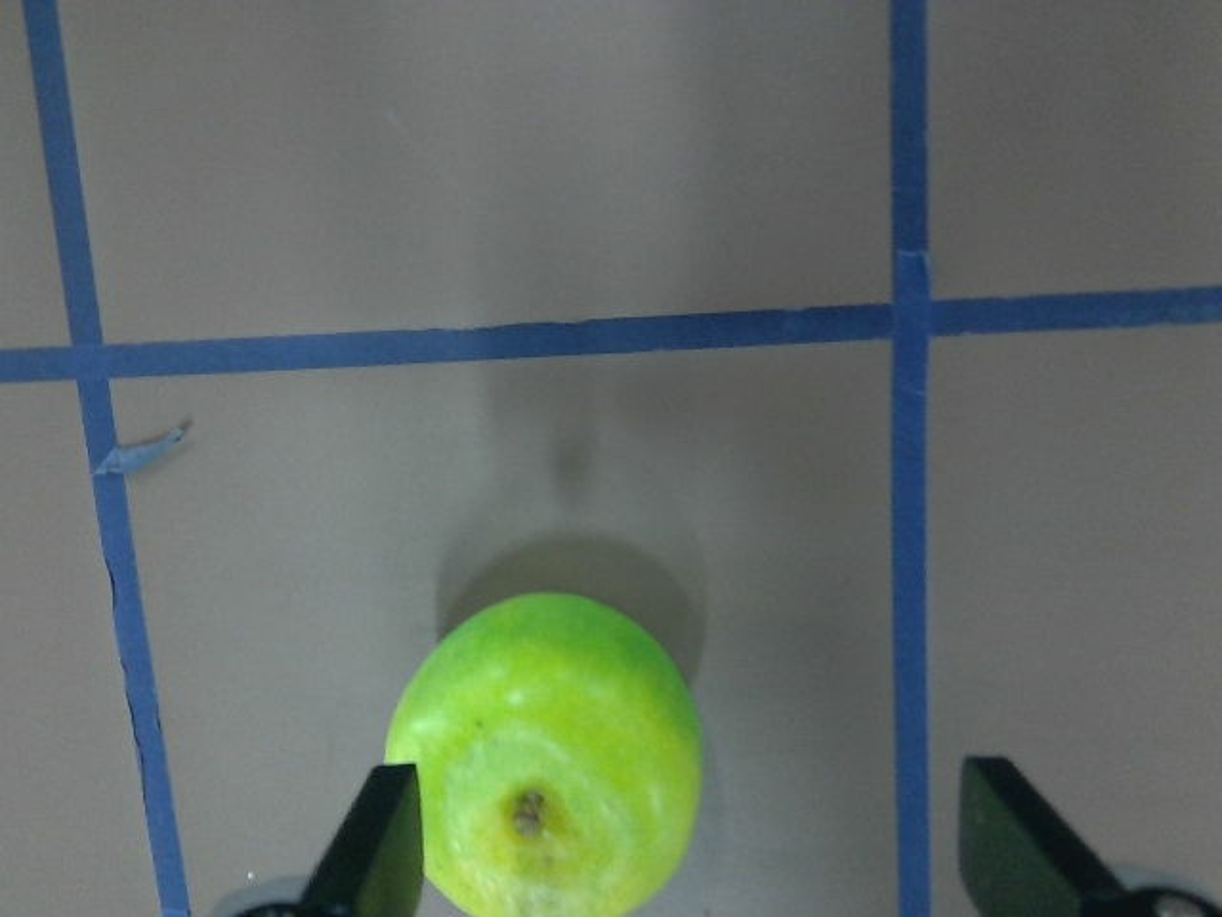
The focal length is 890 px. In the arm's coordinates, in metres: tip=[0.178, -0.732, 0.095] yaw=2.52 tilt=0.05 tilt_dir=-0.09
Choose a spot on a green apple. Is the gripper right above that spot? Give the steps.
Green apple: at (545, 726)
Where the gripper would land: (675, 608)
Gap right in the picture ≈ -0.032 m
Gap up in the picture ≈ -0.011 m
Picture right, in the arm's axes = (cos(yaw), sin(yaw)) = (cos(2.52), sin(2.52)) = (-0.813, 0.582)
Picture up, in the arm's axes = (-sin(yaw), cos(yaw)) = (-0.582, -0.813)
Move = gap right × picture right + gap up × picture up = -0.032 × (-0.813, 0.582) + (-0.011) × (-0.582, -0.813) = (0.032, -0.010) m
Target = tip + move = (0.178, -0.732) + (0.032, -0.010) = (0.210, -0.742) m
Length of the move = √(0.032² + (-0.010)²) = 0.034 m
Lined up (within 0.02 m)? 0.034 ≥ 0.02, so no
